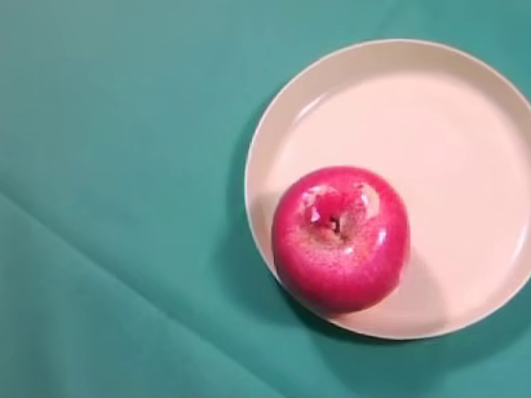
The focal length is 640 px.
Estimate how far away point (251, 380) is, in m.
0.37
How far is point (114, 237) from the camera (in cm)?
38.5
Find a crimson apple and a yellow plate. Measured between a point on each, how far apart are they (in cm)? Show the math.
Crimson apple: at (339, 239), depth: about 31.3 cm
Yellow plate: at (467, 144), depth: about 39.6 cm
Offset in the image plane: about 10.0 cm
Depth offset = 39.6 - 31.3 = 8.3 cm
Total distance = sqrt(offset in the image plane^2 + depth offset^2) = sqrt(10.0^2 + 8.3^2) = 13.0 cm
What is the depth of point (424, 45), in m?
0.39
